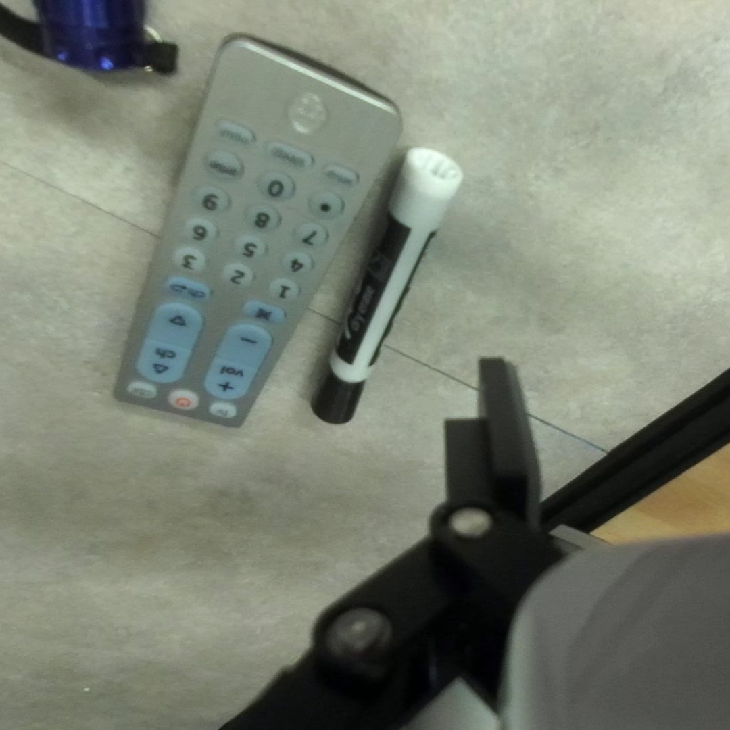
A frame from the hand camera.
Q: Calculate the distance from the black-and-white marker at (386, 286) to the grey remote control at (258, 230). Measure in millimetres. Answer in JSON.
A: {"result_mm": 48}
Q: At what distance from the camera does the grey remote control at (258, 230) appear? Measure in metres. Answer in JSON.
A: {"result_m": 0.213}
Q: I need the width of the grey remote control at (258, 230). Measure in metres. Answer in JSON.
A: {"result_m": 0.048}
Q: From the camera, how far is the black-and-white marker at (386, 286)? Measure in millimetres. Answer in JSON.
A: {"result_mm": 243}
